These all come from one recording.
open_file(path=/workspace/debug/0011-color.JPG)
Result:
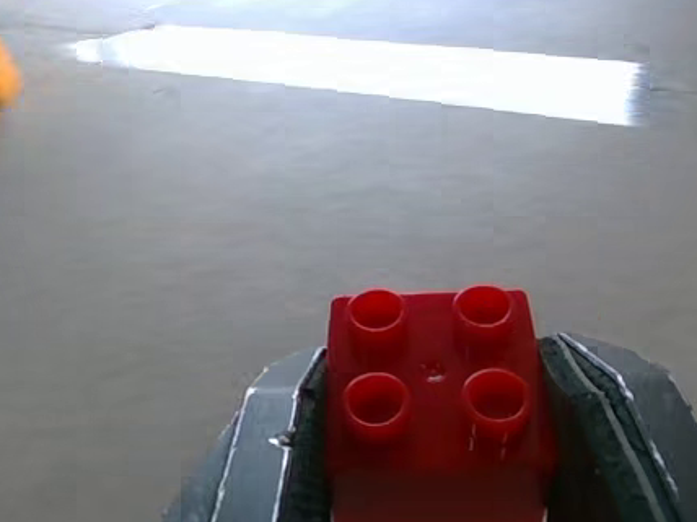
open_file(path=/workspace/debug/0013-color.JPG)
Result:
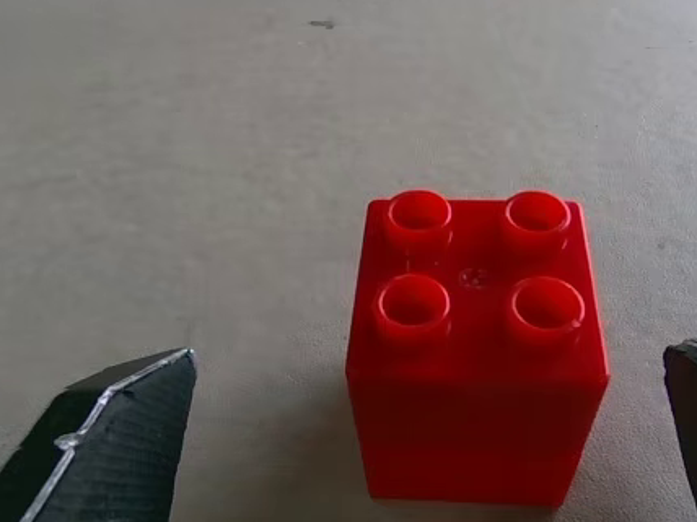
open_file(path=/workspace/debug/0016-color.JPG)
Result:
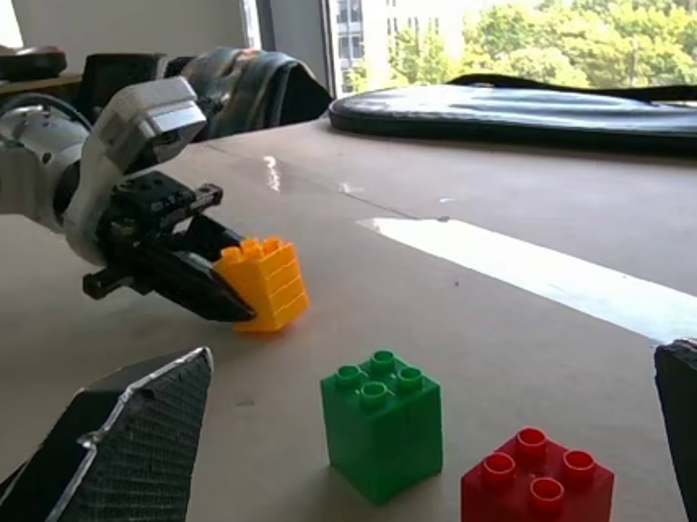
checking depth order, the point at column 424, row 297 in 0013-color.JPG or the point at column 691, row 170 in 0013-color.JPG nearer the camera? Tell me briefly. Pretty sure it's the point at column 424, row 297 in 0013-color.JPG.
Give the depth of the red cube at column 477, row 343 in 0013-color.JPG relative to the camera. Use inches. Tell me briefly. I'd say 3.1 inches.
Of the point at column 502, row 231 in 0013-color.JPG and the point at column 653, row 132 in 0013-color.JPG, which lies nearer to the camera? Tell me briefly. the point at column 502, row 231 in 0013-color.JPG
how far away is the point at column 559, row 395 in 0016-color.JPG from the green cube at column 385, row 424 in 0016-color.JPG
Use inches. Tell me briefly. Roughly 3.7 inches.
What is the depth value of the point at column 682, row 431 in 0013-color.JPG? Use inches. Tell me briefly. Approximately 3.5 inches.
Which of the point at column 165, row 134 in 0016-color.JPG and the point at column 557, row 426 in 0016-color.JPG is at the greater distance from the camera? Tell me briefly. Probably the point at column 165, row 134 in 0016-color.JPG.
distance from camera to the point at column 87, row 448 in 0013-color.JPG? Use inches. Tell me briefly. Around 2.6 inches.
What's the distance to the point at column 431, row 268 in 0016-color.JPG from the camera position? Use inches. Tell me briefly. Maybe 15.5 inches.
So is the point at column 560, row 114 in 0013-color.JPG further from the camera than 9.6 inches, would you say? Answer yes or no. No.
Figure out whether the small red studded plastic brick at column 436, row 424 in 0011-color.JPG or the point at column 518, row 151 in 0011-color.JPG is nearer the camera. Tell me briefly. That would be the small red studded plastic brick at column 436, row 424 in 0011-color.JPG.
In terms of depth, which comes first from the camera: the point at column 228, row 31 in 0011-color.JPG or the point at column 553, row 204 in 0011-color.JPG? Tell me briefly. That's the point at column 553, row 204 in 0011-color.JPG.
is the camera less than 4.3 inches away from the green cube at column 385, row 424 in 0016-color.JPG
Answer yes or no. No.
